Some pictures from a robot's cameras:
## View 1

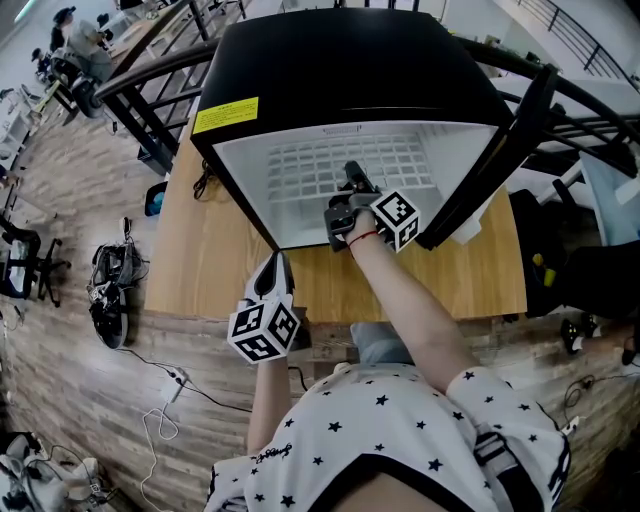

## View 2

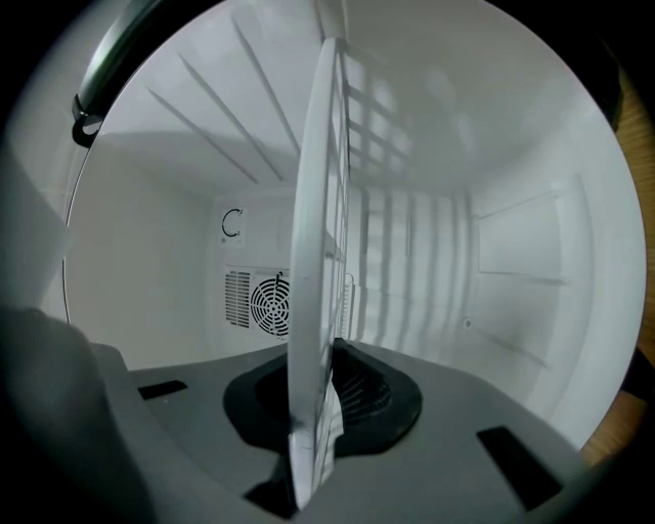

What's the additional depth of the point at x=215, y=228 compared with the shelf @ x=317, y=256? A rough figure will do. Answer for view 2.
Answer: 6 inches
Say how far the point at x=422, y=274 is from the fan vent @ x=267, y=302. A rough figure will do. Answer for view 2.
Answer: 8 inches
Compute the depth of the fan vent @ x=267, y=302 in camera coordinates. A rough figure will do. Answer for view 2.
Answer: 8 inches
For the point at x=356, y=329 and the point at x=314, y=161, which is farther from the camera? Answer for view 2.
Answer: the point at x=356, y=329
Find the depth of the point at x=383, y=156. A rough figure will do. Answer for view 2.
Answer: 5 inches
